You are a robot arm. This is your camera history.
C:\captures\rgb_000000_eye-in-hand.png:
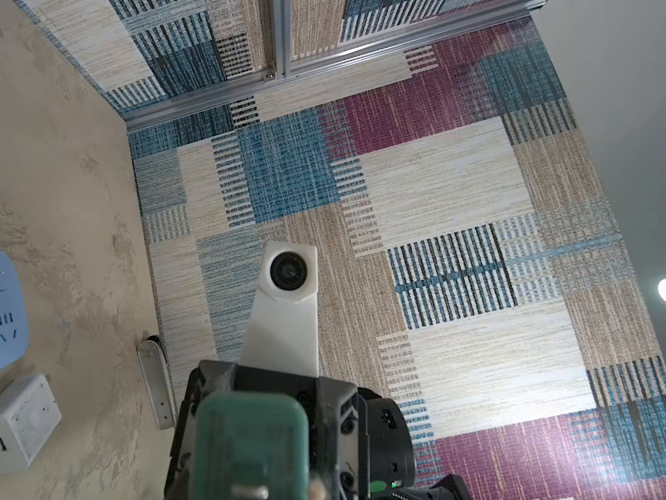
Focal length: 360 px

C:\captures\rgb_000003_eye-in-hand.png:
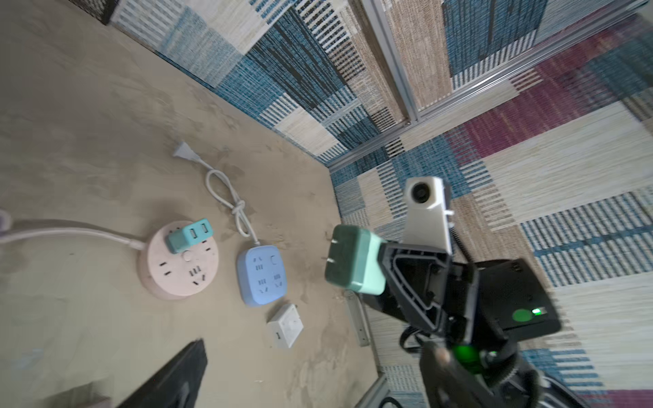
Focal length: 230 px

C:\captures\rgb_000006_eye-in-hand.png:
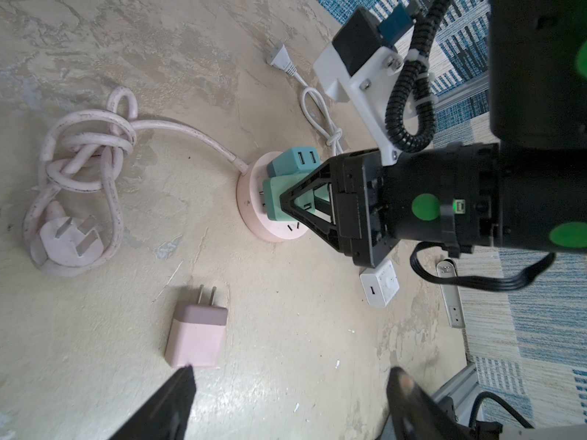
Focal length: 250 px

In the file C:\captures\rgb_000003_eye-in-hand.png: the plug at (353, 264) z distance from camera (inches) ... 6.1
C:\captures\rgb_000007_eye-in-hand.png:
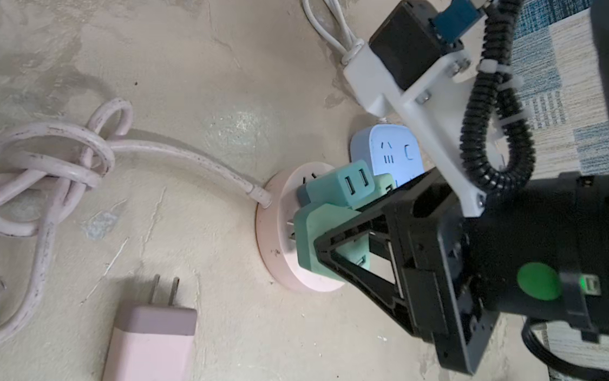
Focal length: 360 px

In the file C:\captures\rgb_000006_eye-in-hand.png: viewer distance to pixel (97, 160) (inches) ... 7.9
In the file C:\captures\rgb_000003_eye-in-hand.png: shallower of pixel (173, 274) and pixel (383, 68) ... pixel (173, 274)
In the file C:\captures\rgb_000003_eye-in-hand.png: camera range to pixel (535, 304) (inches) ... 8.4
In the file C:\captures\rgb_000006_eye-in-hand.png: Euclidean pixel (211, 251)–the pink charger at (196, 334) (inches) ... 2.9
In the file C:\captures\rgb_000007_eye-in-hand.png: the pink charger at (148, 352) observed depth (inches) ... 8.1
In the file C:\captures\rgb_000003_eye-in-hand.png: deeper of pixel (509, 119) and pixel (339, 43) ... pixel (509, 119)
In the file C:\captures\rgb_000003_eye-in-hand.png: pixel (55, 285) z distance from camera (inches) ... 9.2
